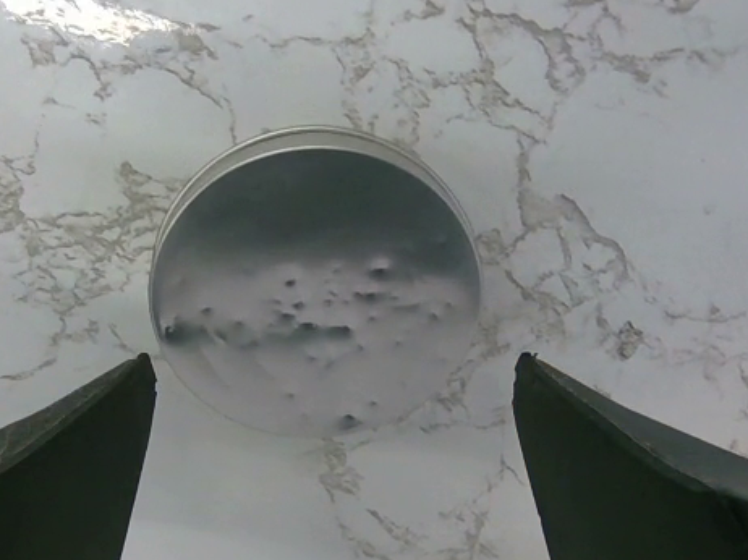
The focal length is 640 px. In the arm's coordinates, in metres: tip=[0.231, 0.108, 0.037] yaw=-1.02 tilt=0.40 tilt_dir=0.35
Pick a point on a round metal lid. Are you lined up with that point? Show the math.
Round metal lid: pixel (316, 279)
Spot straight below the gripper: (326, 343)
Offset right in the image ~ -0.002 m
Offset up in the image ~ 0.019 m
Image right, in the arm's axes = (cos(yaw), sin(yaw)) = (cos(-1.02), sin(-1.02)) = (0.523, -0.852)
Image up, in the arm's axes = (-sin(yaw), cos(yaw)) = (0.852, 0.523)
Move = offset right * image right + offset up * image up = -0.002 * (0.523, -0.852) + 0.019 * (0.852, 0.523) = (0.015, 0.012) m
New position = tip + move = (0.231, 0.108) + (0.015, 0.012) = (0.246, 0.120) m
Length of the move = sqrt(0.015**2 + 0.012**2) = 0.019 m
Lined up (within 0.02 m)? 0.019 < 0.02, so yes
